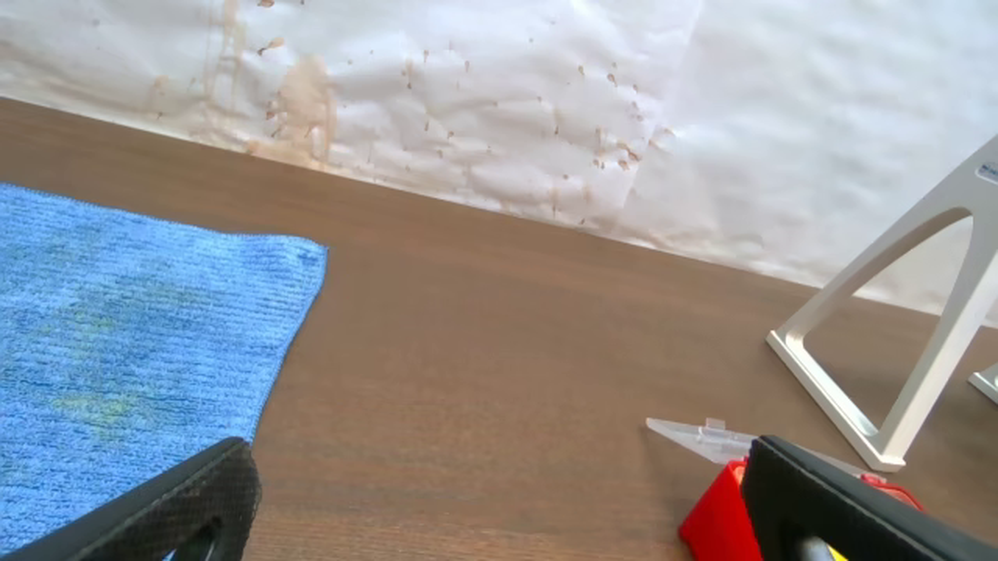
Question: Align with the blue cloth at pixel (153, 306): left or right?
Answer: Left, as far as I can tell.

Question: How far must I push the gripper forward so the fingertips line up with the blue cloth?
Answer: It's 19.9 cm.

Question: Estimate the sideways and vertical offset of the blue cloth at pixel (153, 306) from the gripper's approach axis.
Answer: Move 23.1 cm left and 8.5 cm down.

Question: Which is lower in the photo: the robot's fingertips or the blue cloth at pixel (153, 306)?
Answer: In the photo, the robot's fingertips appear lower than the blue cloth at pixel (153, 306).

